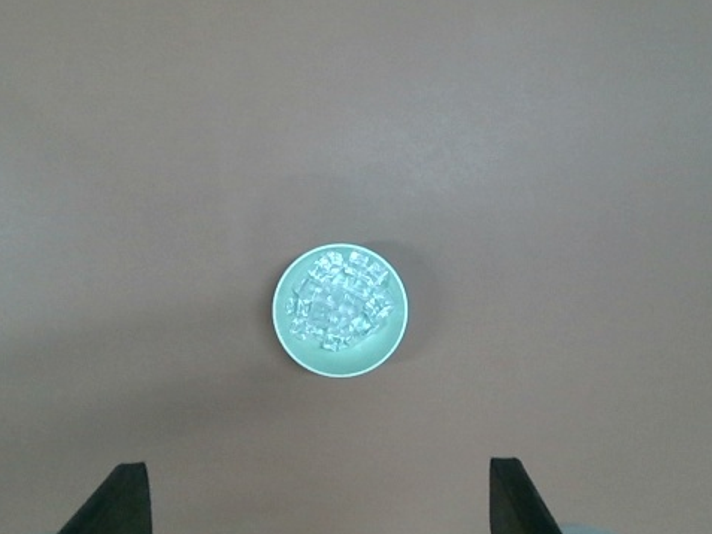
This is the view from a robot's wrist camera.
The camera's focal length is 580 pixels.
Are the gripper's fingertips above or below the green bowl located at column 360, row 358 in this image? below
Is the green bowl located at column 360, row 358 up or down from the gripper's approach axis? down
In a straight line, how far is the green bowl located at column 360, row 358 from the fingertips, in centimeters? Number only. 43.3
